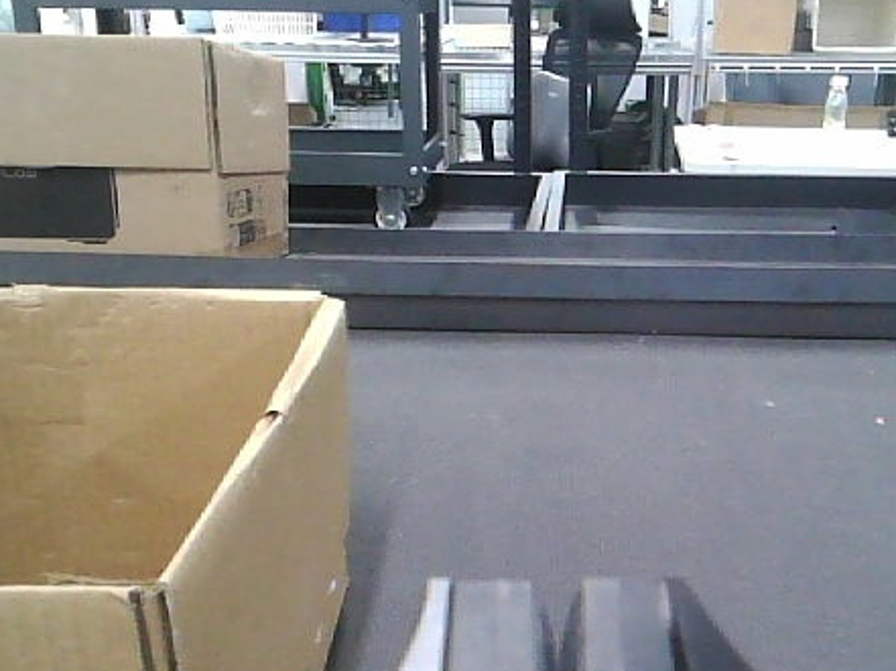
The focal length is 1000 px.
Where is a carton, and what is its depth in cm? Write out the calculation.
Pixel: (41, 143)
Endpoints: (90, 249), (94, 38)
Size in the image = sqrt((94 - 90)**2 + (249 - 38)**2) = 211 px
Real size ~ 21.4 cm
Depth = focal length * real size / size in the image = 1000 * 21.4 / 211 = 101.4 cm
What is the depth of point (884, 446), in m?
0.811
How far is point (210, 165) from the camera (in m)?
1.037
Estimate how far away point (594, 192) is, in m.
1.880
